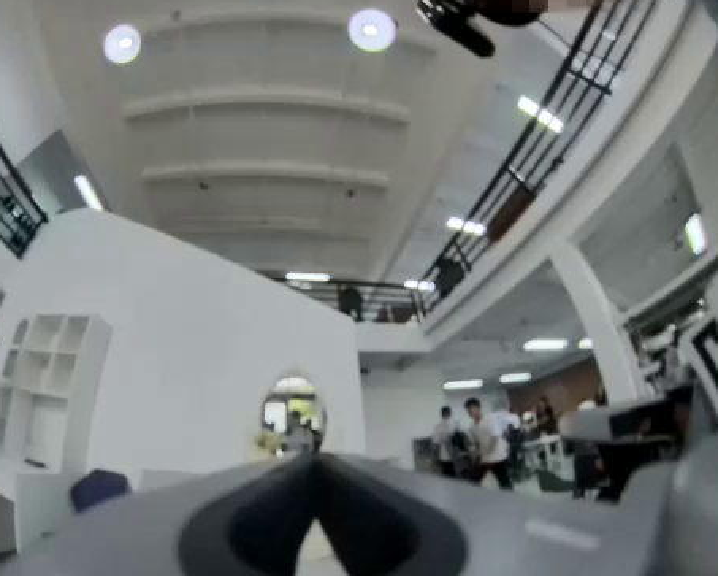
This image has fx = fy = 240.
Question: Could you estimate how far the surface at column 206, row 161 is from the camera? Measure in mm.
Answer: 4248 mm.

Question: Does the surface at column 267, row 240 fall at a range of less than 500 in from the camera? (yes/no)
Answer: Yes.

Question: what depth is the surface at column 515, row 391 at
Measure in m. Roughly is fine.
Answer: 6.19 m.

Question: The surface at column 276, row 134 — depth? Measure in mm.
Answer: 4283 mm.

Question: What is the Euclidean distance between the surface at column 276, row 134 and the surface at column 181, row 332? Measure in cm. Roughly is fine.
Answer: 446 cm.

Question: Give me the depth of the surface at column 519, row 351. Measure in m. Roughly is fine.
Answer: 4.72 m.

